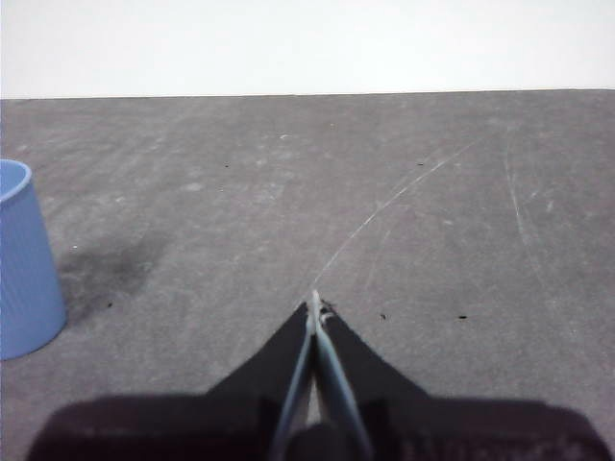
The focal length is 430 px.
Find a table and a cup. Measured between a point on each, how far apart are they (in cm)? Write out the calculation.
Table: at (404, 192), depth ≈ 43.7 cm
Cup: at (24, 260), depth ≈ 25.3 cm
Gap in the image plane ≈ 26.4 cm
Depth gap = 43.7 − 25.3 = 18.4 cm
Distance = √(gap in the image plane² + depth gap²) = √(26.4² + 18.4²) = 32.2 cm
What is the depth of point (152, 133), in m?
0.603
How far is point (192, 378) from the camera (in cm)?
25.8
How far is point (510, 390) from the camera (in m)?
0.244
